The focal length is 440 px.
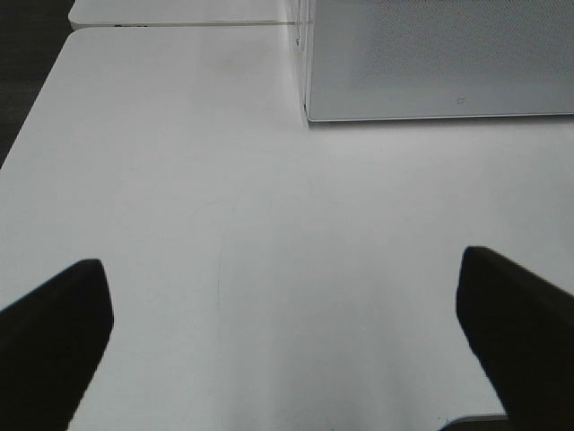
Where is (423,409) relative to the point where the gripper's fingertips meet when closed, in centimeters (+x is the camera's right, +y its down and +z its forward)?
(10.4, 12.7, 21.3)

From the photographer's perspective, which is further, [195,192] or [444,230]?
[195,192]

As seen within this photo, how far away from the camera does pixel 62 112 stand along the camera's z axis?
1.868ft

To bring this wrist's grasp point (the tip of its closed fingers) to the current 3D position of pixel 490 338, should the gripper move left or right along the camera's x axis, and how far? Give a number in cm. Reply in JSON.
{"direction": "right", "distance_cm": 4.9}

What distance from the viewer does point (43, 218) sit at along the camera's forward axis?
0.46 meters

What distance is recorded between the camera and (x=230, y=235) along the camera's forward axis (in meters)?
0.44

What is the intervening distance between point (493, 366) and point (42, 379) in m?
0.10

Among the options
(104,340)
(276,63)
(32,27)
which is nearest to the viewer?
(104,340)

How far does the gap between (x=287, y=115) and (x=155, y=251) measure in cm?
24.0

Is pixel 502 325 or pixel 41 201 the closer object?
pixel 502 325

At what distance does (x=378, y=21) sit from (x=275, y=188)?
195 millimetres

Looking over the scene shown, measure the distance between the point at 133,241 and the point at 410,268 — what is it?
26.8 cm

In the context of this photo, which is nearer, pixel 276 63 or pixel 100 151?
pixel 100 151

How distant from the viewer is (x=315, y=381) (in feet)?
1.14

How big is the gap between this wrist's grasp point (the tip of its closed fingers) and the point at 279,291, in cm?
28.3

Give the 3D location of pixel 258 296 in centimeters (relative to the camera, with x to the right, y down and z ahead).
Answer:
(-2.4, 9.0, 39.6)

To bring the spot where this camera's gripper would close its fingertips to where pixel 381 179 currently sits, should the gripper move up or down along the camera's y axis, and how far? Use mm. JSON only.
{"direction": "up", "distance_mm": 50}

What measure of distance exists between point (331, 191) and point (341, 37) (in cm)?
15.7

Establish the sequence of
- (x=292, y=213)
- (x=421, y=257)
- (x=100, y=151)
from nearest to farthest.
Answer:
(x=421, y=257)
(x=292, y=213)
(x=100, y=151)

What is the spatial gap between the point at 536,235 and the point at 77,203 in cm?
46.5

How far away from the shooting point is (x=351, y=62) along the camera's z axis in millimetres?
468

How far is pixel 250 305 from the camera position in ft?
1.28

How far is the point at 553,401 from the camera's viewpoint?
85 millimetres

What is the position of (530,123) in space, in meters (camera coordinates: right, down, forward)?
(0.296, -0.087, 0.539)

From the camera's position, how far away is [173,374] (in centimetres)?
35.2

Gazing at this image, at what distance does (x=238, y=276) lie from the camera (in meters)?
0.41

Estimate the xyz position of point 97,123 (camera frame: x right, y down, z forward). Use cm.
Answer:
(-23.4, -9.0, 55.5)
